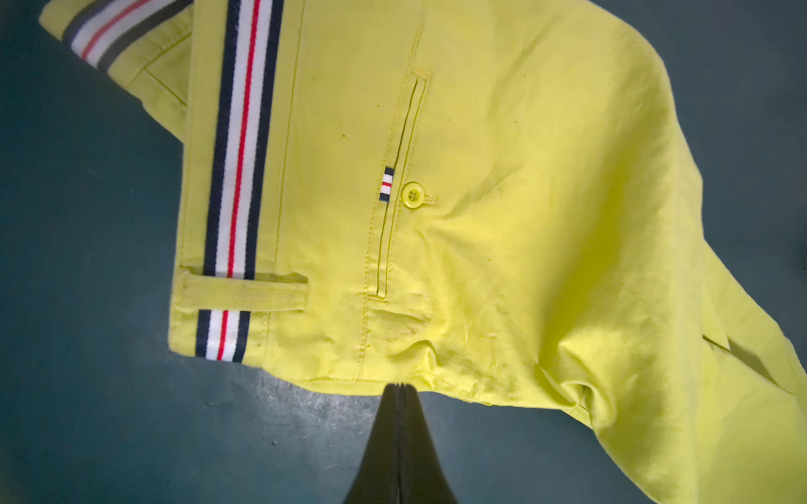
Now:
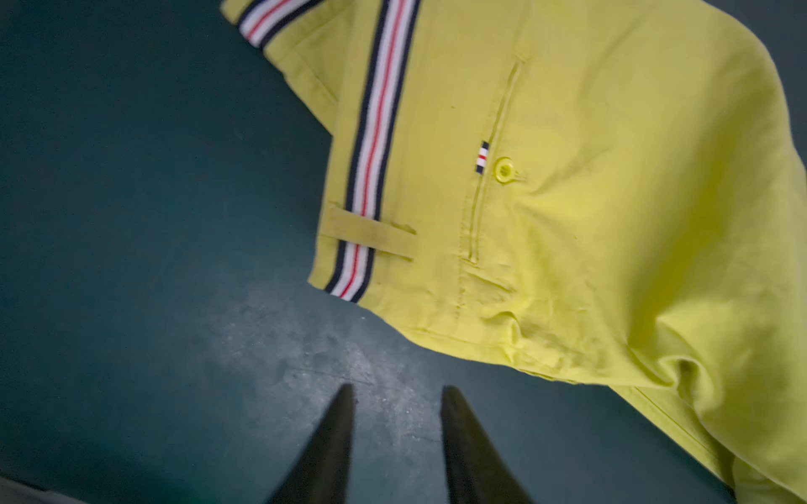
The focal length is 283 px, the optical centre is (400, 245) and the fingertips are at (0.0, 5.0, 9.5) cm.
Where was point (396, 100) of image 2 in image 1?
[262, 139]
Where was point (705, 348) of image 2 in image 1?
[600, 370]
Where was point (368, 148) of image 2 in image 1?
[230, 198]
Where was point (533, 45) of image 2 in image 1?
[433, 60]
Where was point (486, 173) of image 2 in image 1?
[393, 200]
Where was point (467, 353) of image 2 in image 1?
[379, 390]
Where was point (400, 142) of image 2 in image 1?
[273, 185]
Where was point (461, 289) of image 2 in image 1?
[365, 329]
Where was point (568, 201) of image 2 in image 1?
[481, 223]
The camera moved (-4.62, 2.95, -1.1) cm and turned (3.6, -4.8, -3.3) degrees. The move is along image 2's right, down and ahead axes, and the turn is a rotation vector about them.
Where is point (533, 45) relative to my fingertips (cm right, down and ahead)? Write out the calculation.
Same point in image 1: (433, 60)
Lens distortion: small
Corrected for the turn = (433, 60) rotated by (-3.6, 4.8, 3.3) degrees = (466, 85)
Shift in x = 466 - 533 = -67 px
Pixels from centre = 466 - 400 = 66 px
Depth = (focal length · move right - pixels from centre · move ahead) / shift = (283 · (-4.62) - 66 · (-1.1)) / (-67) = (-1307.46 - (-72.6)) / (-67) = -1234.86 / (-67) = 18.4 cm
Right of the camera ≈ 8.7 cm
Down from the camera ≈ -12.2 cm
Offset = (right, down, depth) - fingertips = (8.7, -12.2, 18.4) - (0.0, 5.0, 9.5) = (8.7, -17.2, 8.9) cm
Would closing now pinch that exact spot? no
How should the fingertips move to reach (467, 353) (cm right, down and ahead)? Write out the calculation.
Same point in image 1: (379, 390)
Lens distortion: small
Corrected for the turn = (379, 390) rotated by (-3.6, 4.8, 3.3) degrees = (393, 412)
Shift in x = 393 - 467 = -74 px
Pixels from centre = 393 - 400 = -7 px
Depth = (focal length · move right - pixels from centre · move ahead) / shift = (283 · (-4.62) - (-7) · (-1.1)) / (-74) = (-1307.46 - 7.7) / (-74) = -1315.16 / (-74) = 17.8 cm
Right of the camera ≈ 4.2 cm
Down from the camera ≈ 6.3 cm
Offset = (right, down, depth) - fingertips = (4.2, 6.3, 17.8) - (0.0, 5.0, 9.5) = (4.2, 1.3, 8.3) cm
Would closing now pinch that exact spot? no
